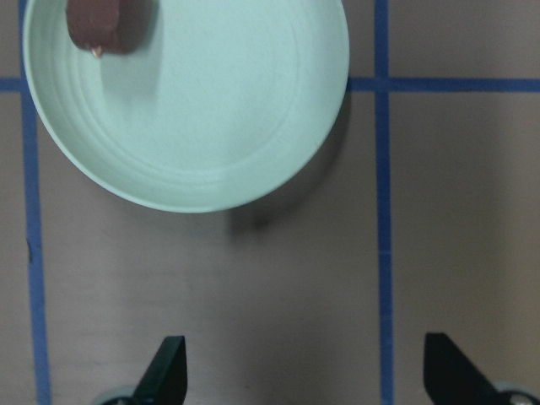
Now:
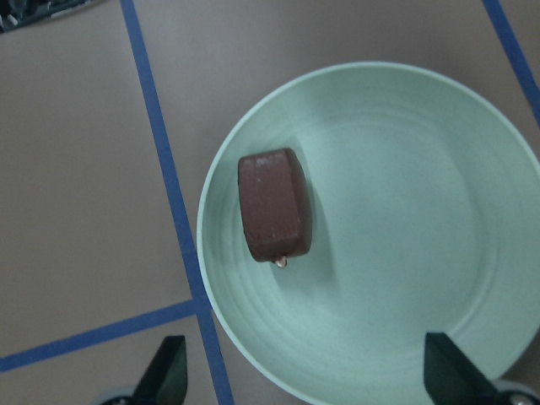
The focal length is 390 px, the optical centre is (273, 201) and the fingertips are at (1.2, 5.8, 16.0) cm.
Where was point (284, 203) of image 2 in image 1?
out of view
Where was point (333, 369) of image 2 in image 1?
[130, 168]
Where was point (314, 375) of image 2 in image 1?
[110, 166]
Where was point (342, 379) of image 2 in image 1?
[135, 177]
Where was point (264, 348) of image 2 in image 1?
[71, 131]
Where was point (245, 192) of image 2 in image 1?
out of view
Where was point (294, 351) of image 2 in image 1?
[99, 144]
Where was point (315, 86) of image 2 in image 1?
out of view
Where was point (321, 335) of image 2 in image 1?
[129, 140]
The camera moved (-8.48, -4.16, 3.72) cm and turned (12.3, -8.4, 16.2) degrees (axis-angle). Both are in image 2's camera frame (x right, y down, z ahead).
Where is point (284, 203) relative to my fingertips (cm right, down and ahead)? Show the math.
In image 1: out of view, so can't triangulate
Estimated depth ≈ 20.9 cm
Right of the camera = (x - centre x) × depth / focal length = (284 - 273) × 20.9 / 390 = 0.6 cm
Down from the camera = (y - centre y) × depth / focal length = (203 - 201) × 20.9 / 390 = 0.1 cm
Offset = (right, down, depth) - fingertips = (0.6, 0.1, 20.9) - (1.2, 5.8, 16.0) = (-0.6, -5.7, 4.9) cm
Between the fingers? no
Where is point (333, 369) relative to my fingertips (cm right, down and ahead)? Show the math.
In image 1: (130, 168)
Lens distortion: small
With the camera's turn undone = (130, 168) rotated by (-12.3, 8.4, -16.2) degrees = (198, 283)
Shift in x = 198 - 333 = -135 px
Pixels from centre = 198 - 273 = -75 px
Depth = (focal length × move right - pixels from centre × move ahead) / shift = (390 × (-8.48) - (-75) × 3.72) / (-135) = (-3307.2 - (-279)) / (-135) = -3028.2 / (-135) = 22.4 cm
Right of the camera = (x - centre x) × depth / focal length = (333 - 273) × 22.4 / 390 = 3.4 cm
Down from the camera = (y - centre y) × depth / focal length = (369 - 201) × 22.4 / 390 = 9.6 cm
Offset = (right, down, depth) - fingertips = (3.4, 9.6, 22.4) - (1.2, 5.8, 16.0) = (2.2, 3.8, 6.4) cm
Between the fingers? no
